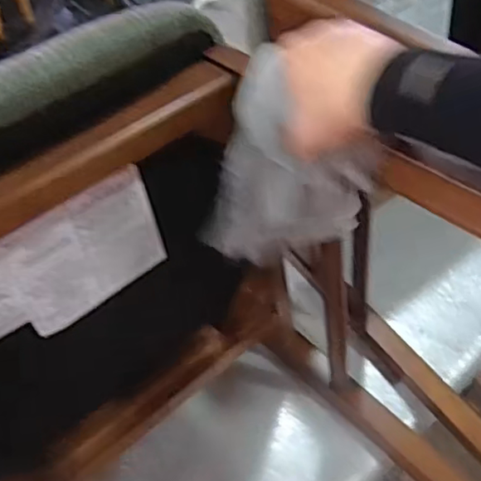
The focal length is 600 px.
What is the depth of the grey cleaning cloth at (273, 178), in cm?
49.9
